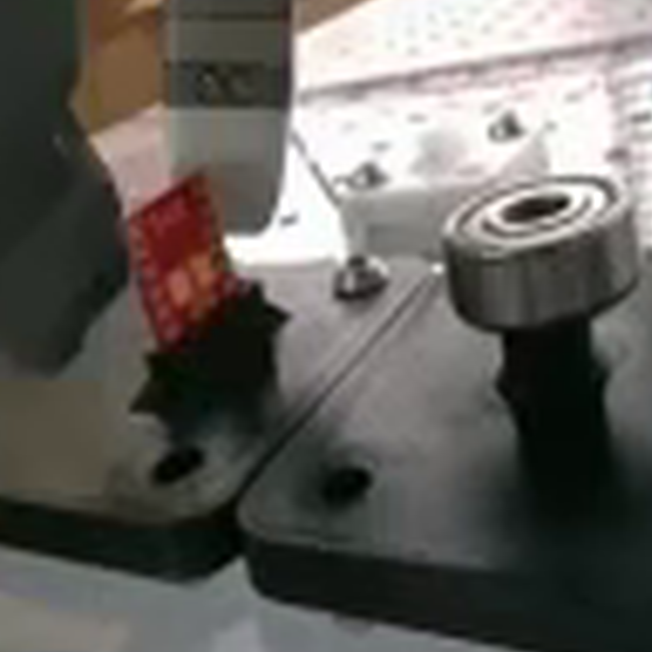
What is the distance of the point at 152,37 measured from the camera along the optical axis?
3.183 m

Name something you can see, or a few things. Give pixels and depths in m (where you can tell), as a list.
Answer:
- black holder (213, 363): 0.145 m
- metal ring (539, 261)
- red pcb board (186, 261): 0.148 m

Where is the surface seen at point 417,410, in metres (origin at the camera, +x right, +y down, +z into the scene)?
(0.012, 0.008, 0.122)

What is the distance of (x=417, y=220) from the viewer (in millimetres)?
203

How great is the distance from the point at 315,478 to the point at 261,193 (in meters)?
0.047

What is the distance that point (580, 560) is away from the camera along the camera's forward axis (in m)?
0.090

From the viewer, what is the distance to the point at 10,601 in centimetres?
12.3

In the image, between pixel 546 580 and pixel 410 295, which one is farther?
pixel 410 295

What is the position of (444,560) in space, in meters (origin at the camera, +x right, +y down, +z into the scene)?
(0.012, 0.017, 0.095)

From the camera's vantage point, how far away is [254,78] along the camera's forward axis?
0.145 meters

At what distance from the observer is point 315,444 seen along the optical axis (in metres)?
0.121

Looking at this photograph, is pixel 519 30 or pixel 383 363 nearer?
pixel 383 363

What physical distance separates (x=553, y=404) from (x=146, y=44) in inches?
127.98

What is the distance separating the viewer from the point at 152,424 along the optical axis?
0.452ft

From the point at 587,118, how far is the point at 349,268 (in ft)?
0.350

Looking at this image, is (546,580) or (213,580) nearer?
(546,580)

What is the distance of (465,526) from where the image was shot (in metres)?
0.099
